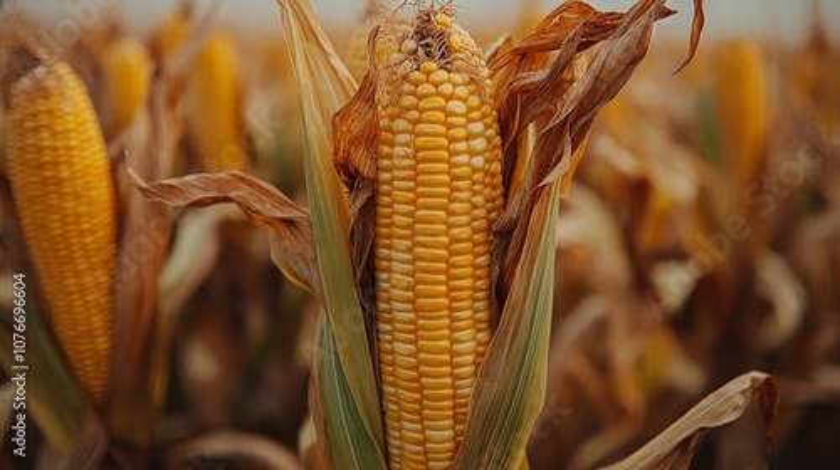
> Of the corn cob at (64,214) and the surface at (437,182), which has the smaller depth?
surface at (437,182)
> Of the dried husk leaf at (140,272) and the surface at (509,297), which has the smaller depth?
surface at (509,297)
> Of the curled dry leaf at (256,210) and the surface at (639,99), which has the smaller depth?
curled dry leaf at (256,210)
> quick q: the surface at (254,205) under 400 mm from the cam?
No.
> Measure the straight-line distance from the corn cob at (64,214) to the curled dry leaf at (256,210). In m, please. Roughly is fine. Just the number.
0.14
